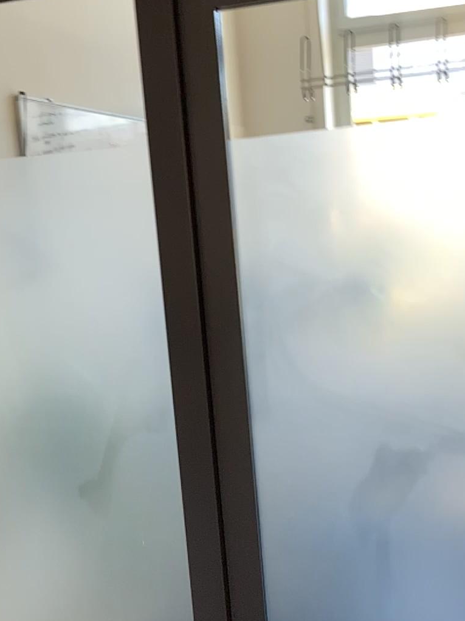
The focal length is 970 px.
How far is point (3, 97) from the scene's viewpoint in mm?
3007

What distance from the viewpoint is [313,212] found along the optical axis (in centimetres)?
198

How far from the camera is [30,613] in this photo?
2254 mm

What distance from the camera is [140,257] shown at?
2062 mm

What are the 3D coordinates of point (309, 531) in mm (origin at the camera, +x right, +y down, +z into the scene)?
(164, 475, 2064)

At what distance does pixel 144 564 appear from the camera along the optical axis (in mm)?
2166

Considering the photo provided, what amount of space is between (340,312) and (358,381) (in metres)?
0.15

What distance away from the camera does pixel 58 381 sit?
216 centimetres

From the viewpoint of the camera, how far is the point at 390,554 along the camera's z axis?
2.02 m

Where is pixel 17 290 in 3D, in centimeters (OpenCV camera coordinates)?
(-47, -4, 215)

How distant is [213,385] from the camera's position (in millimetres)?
2034

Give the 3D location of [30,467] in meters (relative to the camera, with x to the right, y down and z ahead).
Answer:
(-0.46, 0.36, 2.21)

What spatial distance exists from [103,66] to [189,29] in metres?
1.64

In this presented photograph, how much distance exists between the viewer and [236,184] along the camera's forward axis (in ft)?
6.62
